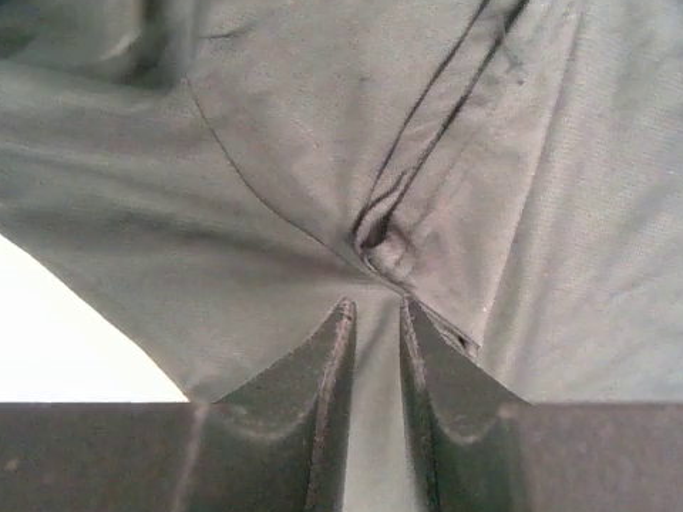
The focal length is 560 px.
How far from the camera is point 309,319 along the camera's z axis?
0.212 metres

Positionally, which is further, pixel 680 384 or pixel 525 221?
pixel 680 384

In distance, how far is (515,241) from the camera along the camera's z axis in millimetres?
212

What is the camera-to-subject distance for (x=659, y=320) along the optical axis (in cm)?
23.9

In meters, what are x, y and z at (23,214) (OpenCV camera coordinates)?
(-0.101, -0.013, 0.183)

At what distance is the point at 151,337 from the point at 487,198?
132 millimetres

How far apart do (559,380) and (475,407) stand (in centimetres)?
18.6

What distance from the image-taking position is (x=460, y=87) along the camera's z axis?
186 millimetres

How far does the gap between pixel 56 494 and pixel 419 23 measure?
17.3cm

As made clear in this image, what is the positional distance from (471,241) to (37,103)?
0.150 m

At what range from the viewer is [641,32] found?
187mm

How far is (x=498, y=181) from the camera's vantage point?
201 mm

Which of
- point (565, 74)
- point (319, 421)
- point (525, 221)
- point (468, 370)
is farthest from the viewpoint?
point (525, 221)

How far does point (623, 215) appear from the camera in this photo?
0.705 feet

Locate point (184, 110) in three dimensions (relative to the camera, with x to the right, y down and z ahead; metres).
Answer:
(-0.049, -0.046, 0.176)

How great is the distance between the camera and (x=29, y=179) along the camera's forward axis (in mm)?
179

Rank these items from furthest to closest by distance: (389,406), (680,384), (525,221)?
(680,384), (389,406), (525,221)

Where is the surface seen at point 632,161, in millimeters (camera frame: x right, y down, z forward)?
(112, -36, 206)

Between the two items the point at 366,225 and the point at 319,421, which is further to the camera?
the point at 366,225

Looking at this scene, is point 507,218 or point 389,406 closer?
point 507,218

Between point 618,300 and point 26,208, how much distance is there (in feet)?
0.741

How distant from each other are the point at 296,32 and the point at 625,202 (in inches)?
5.56

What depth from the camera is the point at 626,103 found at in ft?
0.644
